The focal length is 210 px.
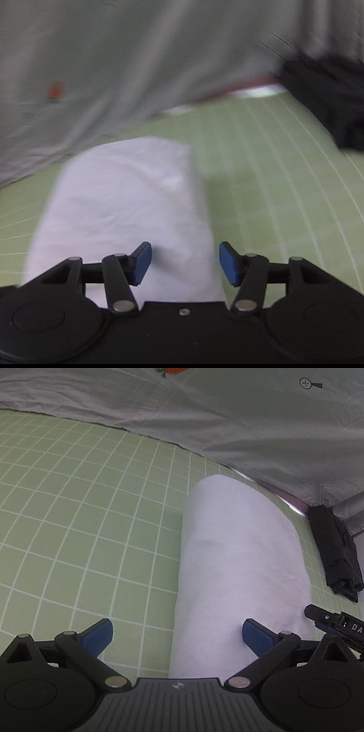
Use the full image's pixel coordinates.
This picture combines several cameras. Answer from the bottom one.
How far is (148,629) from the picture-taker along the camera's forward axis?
0.212m

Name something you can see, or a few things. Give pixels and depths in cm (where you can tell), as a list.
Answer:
- black folded garment [337, 550]: 45.1 cm
- green grid mat [66, 514]: 24.0 cm
- white folded cloth [239, 559]

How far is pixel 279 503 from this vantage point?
1.756ft

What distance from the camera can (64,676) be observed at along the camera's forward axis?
0.053 metres

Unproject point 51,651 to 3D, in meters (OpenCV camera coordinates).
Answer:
(-0.059, 0.044, 0.073)

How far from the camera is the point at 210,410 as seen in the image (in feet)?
1.323

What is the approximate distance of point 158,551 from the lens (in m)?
0.272

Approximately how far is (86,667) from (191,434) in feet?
1.656

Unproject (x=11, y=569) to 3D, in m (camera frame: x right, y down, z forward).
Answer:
(-0.185, 0.016, 0.174)

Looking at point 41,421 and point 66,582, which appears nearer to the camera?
point 66,582

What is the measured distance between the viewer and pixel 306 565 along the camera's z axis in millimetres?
440

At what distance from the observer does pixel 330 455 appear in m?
0.412

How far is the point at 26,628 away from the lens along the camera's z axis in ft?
0.508

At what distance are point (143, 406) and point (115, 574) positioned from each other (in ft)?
1.292

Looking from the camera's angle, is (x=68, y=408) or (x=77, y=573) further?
(x=68, y=408)

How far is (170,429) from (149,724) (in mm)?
515

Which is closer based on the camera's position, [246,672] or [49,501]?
[246,672]

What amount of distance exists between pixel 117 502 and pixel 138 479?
2.78 inches
